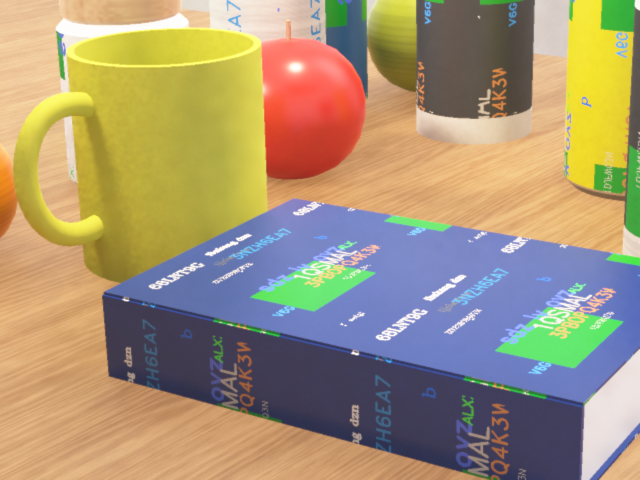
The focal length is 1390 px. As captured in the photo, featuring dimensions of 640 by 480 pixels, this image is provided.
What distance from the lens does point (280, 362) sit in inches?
18.16

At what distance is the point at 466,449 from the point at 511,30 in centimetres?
39.2

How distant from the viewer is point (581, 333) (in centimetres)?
45.2

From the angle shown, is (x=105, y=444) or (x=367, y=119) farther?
(x=367, y=119)

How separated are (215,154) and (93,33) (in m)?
0.140

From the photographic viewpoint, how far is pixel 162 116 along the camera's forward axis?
0.567m

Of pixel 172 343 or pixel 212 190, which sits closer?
pixel 172 343

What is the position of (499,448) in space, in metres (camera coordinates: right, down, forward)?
(0.055, 0.064, 0.424)

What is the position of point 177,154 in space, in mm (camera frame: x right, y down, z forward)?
(-59, -35, 573)

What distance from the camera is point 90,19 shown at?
682 millimetres

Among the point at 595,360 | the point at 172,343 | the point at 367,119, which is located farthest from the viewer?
the point at 367,119

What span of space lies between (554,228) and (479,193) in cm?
6.4

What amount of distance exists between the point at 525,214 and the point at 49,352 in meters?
0.253

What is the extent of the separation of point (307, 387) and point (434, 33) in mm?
368

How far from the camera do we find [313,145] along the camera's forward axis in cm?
70.1

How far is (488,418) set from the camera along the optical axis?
42.3cm

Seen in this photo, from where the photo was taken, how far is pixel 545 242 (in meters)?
0.535

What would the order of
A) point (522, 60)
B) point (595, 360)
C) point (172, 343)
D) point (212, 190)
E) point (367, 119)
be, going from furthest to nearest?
1. point (367, 119)
2. point (522, 60)
3. point (212, 190)
4. point (172, 343)
5. point (595, 360)

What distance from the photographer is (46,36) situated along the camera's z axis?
3.695ft

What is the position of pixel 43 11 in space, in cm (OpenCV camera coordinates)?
(-24.6, -20.3, 123.7)

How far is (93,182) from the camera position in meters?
0.590

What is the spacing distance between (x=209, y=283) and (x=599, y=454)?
0.506 feet

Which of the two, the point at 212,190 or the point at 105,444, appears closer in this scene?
the point at 105,444
